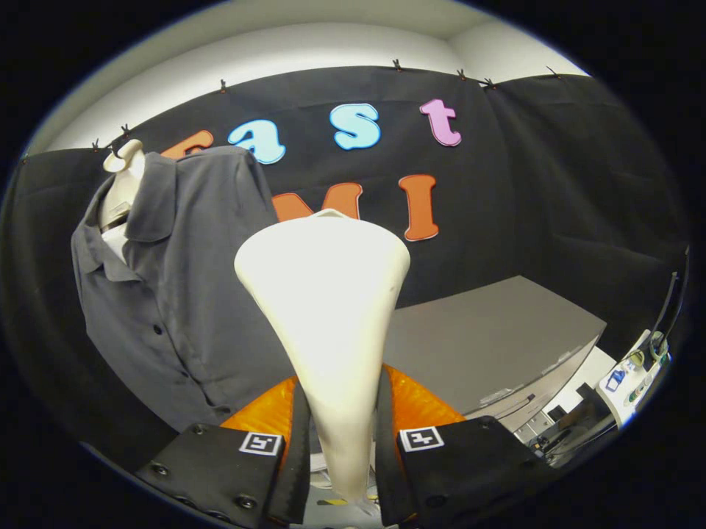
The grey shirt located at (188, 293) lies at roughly 25.1 cm from the camera.
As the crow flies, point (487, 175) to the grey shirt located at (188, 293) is 127.7 cm.
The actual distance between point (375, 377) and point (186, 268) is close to 27.2 cm.
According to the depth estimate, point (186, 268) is 25.0 cm from the camera.
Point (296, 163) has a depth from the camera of 81.8 cm.
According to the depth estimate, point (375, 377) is 11.7 cm from the camera.
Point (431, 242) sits 104.1 cm from the camera.
